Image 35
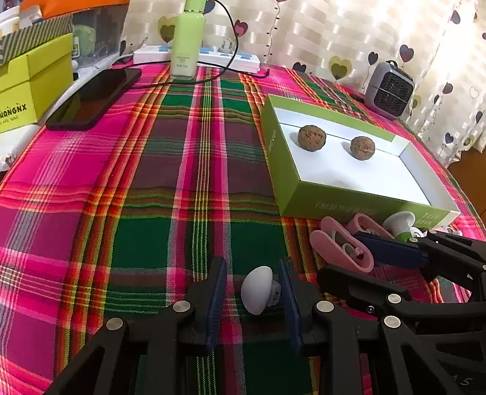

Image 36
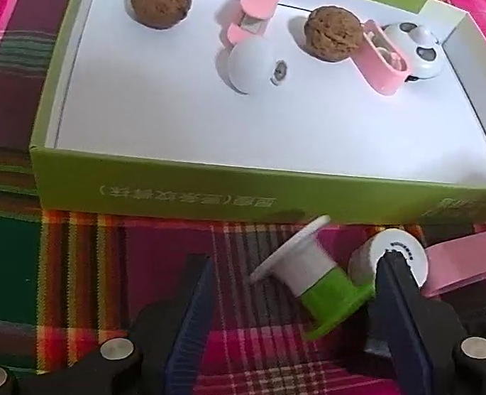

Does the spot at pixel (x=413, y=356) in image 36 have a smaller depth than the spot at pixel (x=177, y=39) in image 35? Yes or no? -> yes
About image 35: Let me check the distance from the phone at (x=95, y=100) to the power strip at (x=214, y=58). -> 24.7 centimeters
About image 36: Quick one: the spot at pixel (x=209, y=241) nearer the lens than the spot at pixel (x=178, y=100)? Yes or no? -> yes
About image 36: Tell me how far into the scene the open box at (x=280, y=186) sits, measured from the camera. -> 14.2 centimeters
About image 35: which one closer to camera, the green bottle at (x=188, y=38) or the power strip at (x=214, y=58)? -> the green bottle
